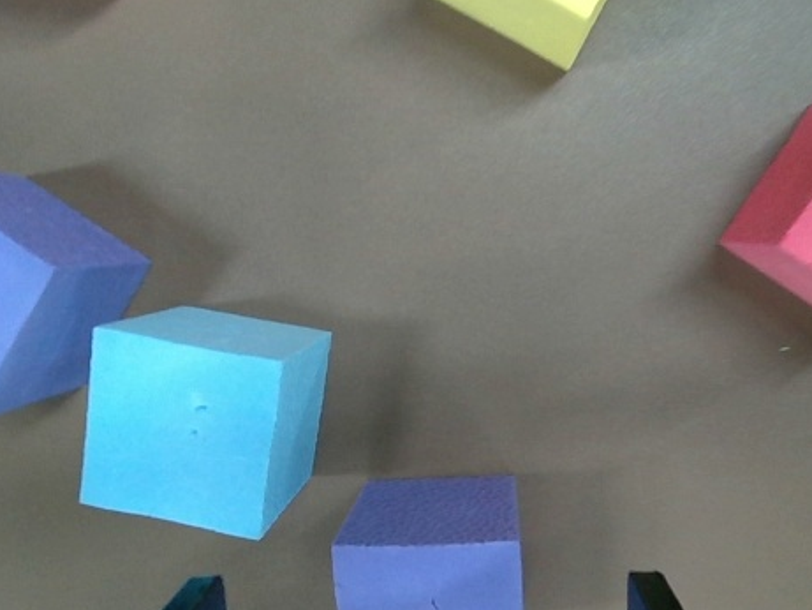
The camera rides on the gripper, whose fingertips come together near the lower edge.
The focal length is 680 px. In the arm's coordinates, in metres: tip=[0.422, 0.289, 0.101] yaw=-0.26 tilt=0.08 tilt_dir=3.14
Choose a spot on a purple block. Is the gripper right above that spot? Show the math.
Purple block: pixel (427, 565)
Going straight down, the gripper lands at: (463, 452)
Offset right in the image ≈ -0.007 m
Offset up in the image ≈ -0.016 m
Image right, in the arm's axes = (cos(yaw), sin(yaw)) = (cos(-0.26), sin(-0.26)) = (0.966, -0.257)
Image up, in the arm's axes = (-sin(yaw), cos(yaw)) = (0.257, 0.966)
Move = offset right * image right + offset up * image up = -0.007 * (0.966, -0.257) + (-0.016) * (0.257, 0.966) = (-0.011, -0.014) m
Goal = tip + move = (0.422, 0.289) + (-0.011, -0.014) = (0.411, 0.275) m
Length of the move = sqrt((-0.011)^2 + (-0.014)^2) = 0.018 m
Lined up (within 0.02 m)? 0.018 < 0.02, so yes
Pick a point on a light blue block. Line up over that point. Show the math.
Light blue block: pixel (205, 397)
Going straight down, the gripper lands at: (463, 452)
Offset right in the image ≈ -0.073 m
Offset up in the image ≈ 0.037 m
Image right, in the arm's axes = (cos(yaw), sin(yaw)) = (cos(-0.26), sin(-0.26)) = (0.966, -0.257)
Image up, in the arm's axes = (-sin(yaw), cos(yaw)) = (0.257, 0.966)
Move = offset right * image right + offset up * image up = -0.073 * (0.966, -0.257) + 0.037 * (0.257, 0.966) = (-0.061, 0.055) m
Goal = tip + move = (0.422, 0.289) + (-0.061, 0.055) = (0.361, 0.344) m
Length of the move = sqrt((-0.061)^2 + 0.055^2) = 0.082 m
Lined up to begin with (within 0.02 m)? 0.082 >= 0.02, so no
